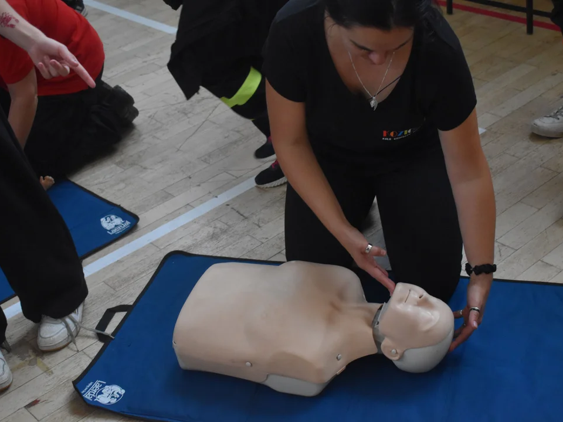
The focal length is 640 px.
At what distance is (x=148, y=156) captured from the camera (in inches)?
99.3

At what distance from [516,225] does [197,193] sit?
3.50 feet

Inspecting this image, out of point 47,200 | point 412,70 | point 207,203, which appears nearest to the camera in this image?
point 412,70

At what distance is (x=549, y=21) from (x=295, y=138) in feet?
7.30

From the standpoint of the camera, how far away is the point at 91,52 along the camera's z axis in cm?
234

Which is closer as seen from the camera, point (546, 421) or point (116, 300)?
point (546, 421)

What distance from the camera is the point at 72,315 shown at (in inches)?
68.2

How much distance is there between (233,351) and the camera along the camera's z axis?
1.40 meters

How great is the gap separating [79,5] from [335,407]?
3.23m

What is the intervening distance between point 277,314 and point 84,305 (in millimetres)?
699

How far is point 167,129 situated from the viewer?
8.77 ft

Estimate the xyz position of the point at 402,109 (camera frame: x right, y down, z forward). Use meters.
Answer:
(0.26, -0.22, 1.37)

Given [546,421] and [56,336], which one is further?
[56,336]

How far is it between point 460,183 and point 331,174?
0.36 metres

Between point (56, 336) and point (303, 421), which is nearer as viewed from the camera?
point (303, 421)

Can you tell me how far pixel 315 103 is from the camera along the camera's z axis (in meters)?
1.43

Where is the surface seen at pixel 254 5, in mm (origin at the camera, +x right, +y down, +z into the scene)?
(-82, -617, 1923)

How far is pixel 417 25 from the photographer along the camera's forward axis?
113 cm

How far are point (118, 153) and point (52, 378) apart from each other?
1156 millimetres

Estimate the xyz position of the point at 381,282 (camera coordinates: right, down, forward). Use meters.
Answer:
(0.21, 0.15, 1.37)

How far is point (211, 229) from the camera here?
2063 millimetres

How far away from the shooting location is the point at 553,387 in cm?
136

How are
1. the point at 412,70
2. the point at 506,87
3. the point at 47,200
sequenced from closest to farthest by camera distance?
the point at 412,70 < the point at 47,200 < the point at 506,87
